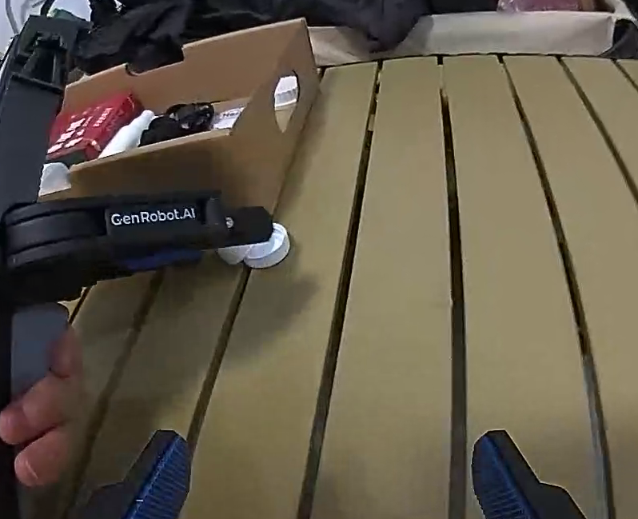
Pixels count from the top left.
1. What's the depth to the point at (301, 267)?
approx. 268 millimetres
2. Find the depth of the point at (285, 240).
approx. 274 millimetres
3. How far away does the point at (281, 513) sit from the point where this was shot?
approx. 170 millimetres
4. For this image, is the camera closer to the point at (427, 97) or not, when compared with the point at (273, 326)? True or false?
false
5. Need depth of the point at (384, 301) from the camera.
approx. 237 millimetres
